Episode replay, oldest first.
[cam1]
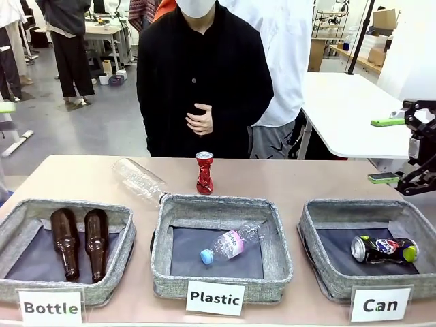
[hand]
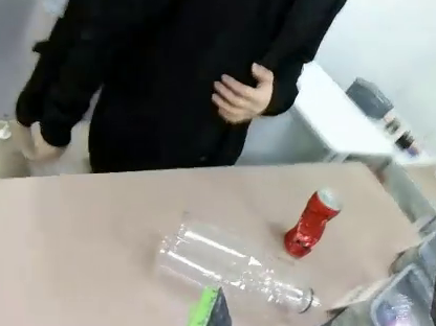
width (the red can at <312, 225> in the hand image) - 5 cm
